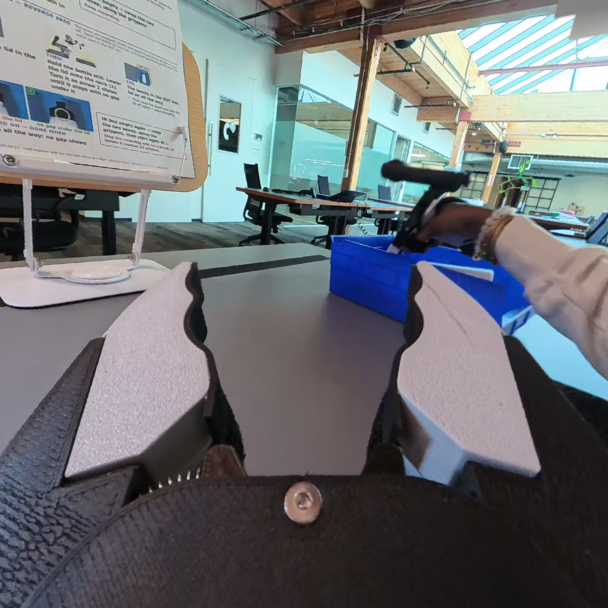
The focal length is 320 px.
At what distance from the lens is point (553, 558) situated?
0.05m

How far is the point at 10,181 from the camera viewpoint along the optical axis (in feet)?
4.13

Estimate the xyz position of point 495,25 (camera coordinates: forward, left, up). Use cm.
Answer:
(454.0, -291.6, 425.9)

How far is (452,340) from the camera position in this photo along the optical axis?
0.09 metres

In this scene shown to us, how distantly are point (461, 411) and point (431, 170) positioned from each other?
0.47 metres

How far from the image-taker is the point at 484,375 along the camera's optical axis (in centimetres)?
7.6

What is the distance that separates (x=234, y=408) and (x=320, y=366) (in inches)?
4.32

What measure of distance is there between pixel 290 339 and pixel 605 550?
1.134 feet

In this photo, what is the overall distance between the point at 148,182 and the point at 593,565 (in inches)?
20.56

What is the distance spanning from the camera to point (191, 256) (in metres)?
0.69

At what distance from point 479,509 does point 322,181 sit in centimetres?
467.4

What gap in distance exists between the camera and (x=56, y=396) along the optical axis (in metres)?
0.07

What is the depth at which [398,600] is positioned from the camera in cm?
4.3

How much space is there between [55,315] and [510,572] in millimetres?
448

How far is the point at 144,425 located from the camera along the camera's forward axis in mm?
67

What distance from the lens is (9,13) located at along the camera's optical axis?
1.077ft

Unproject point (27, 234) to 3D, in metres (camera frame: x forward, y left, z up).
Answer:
(0.420, 0.366, 0.094)

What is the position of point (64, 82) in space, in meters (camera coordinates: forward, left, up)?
(0.371, 0.290, 0.270)
